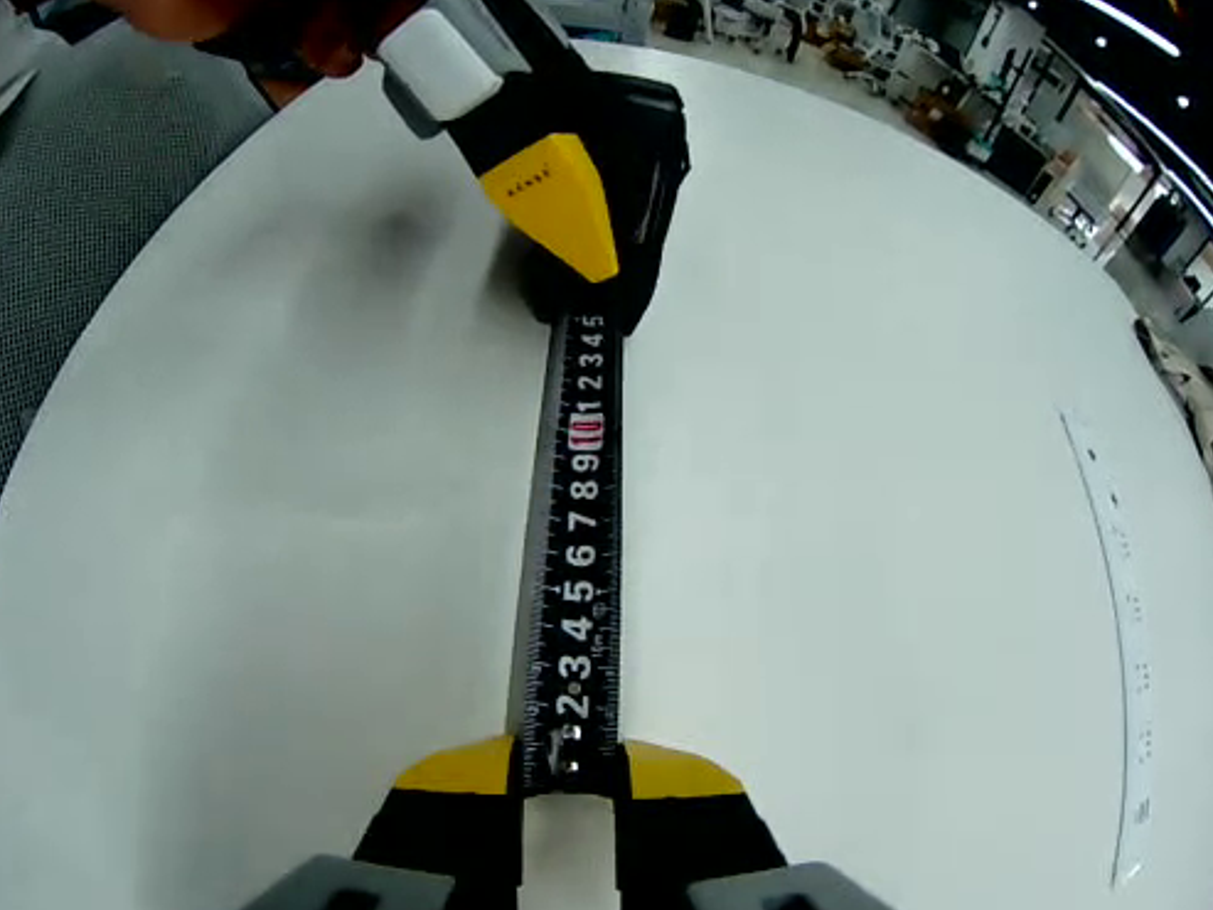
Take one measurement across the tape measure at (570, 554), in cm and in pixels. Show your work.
Physical span ~ 2.3 cm
Opposite edges: (532, 554), (620, 555)
Span in pixels = sqrt((620 - 532)**2 + (555 - 554)**2) = 88 px
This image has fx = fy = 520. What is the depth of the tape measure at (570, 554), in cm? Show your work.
Depth = focal length * physical span / span in pixels = 520 * 2.3 / 88 = 13.6 cm
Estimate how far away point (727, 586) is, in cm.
15.3
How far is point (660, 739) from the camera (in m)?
0.132
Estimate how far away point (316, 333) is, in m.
0.180
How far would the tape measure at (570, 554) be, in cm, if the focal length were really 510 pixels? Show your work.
Depth = focal length * physical span / span in pixels = 510 * 2.3 / 88 = 13.3 cm
